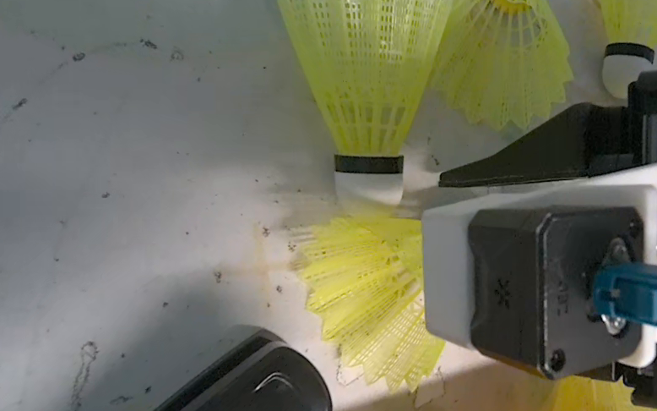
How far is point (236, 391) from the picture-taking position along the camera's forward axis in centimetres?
17.5

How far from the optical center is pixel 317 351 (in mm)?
227

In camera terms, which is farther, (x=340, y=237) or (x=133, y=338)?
(x=340, y=237)

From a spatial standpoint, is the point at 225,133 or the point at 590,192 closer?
the point at 590,192

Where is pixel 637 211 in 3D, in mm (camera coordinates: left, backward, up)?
(-62, -104, -1)

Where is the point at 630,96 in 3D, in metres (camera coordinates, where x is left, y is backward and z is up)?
(-0.086, -0.151, 0.030)

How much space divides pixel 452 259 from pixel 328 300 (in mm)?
118

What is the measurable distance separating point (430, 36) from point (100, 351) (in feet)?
0.494

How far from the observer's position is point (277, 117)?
9.31 inches

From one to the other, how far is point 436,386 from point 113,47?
0.166m

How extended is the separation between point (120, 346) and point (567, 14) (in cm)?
25.3

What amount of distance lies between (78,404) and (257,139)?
0.330 feet

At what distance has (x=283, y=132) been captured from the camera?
23.7 centimetres

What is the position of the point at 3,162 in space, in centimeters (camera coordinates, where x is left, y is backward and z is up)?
(9.3, -21.0, 1.0)

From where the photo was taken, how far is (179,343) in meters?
0.214

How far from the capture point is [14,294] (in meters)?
0.204

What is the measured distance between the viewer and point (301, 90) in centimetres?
24.1

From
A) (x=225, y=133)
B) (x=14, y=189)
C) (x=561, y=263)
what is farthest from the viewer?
(x=225, y=133)

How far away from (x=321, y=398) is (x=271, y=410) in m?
0.015

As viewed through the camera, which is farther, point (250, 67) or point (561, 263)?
point (250, 67)

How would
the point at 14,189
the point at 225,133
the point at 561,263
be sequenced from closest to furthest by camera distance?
the point at 561,263
the point at 14,189
the point at 225,133

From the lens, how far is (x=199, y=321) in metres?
0.217

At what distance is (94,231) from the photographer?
0.698ft
